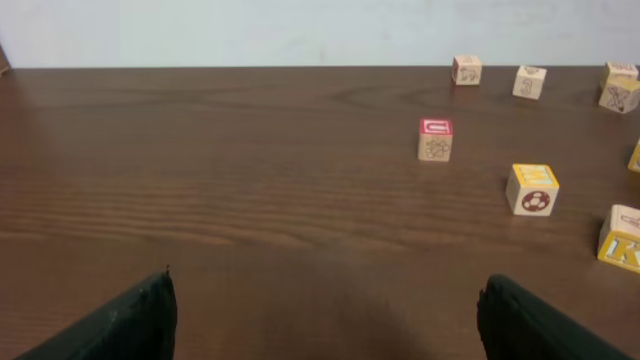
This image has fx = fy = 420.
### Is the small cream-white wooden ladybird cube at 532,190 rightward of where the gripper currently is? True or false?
True.

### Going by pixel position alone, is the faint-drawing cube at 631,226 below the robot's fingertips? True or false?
False.

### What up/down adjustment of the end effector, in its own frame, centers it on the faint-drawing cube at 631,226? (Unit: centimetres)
Down 10.0 cm.

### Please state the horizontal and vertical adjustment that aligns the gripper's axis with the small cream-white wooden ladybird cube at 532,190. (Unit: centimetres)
Right 16.0 cm; down 10.0 cm.

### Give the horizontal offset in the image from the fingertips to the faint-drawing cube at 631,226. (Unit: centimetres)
Right 20.7 cm.

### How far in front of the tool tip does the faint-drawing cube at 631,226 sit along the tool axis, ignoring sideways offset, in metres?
0.159 m.

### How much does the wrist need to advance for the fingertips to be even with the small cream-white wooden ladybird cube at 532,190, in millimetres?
207 mm.

